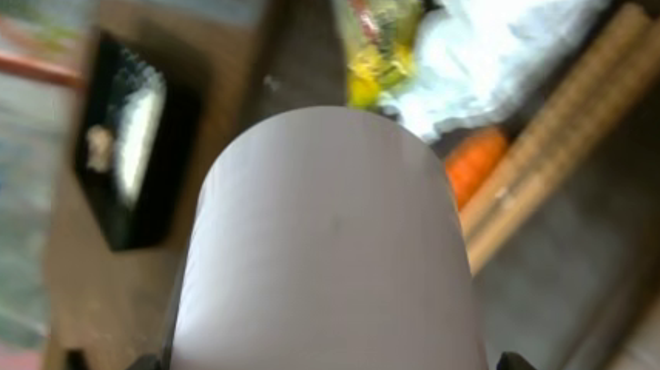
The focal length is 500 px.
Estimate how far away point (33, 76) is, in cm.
87.7
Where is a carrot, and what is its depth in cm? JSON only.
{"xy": [472, 162], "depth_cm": 21.5}
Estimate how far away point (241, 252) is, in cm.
8.7
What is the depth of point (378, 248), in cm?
8.5
